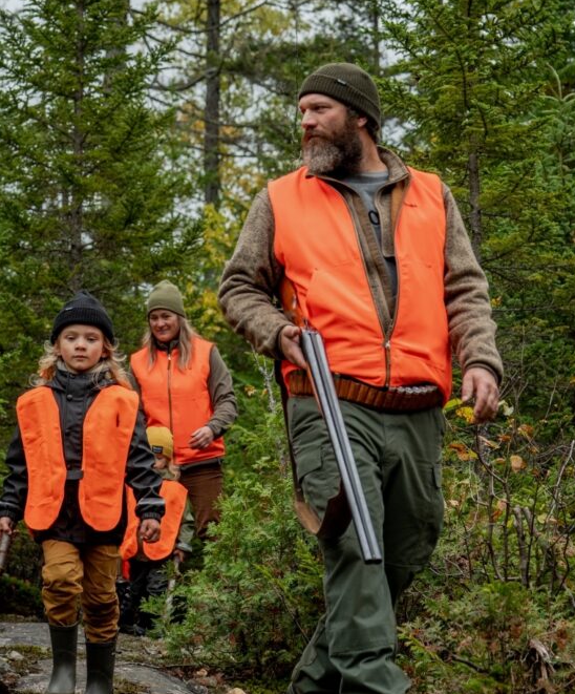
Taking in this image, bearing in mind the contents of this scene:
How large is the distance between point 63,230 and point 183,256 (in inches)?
51.1

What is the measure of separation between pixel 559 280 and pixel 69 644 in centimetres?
667

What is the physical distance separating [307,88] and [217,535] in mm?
3944

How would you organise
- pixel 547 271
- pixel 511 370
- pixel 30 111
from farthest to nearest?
pixel 30 111, pixel 547 271, pixel 511 370

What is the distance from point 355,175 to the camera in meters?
5.06

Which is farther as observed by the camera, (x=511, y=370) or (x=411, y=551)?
(x=511, y=370)

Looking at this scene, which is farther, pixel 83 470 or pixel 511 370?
pixel 511 370

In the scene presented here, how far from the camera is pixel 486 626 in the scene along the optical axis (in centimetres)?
489

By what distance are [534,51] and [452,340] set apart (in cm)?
560

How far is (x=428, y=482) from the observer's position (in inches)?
187

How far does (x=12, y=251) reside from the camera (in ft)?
41.3

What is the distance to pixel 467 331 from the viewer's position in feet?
15.9

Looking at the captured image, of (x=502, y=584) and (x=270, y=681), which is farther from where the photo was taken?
(x=270, y=681)

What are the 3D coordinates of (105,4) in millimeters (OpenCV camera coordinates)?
(-1933, -3635, 12801)

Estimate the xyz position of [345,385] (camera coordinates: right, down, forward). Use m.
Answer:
(0.22, 0.14, 4.58)

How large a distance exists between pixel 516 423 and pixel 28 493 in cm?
255

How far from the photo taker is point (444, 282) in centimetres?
500

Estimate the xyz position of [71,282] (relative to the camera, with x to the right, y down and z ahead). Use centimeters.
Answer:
(-223, -66, 1252)

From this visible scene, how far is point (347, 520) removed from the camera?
4.47m

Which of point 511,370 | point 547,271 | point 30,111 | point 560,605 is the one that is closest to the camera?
point 560,605

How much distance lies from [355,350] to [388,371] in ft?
0.49

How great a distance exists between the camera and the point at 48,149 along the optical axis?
12934 millimetres

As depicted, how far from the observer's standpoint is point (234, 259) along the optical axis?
4979 mm
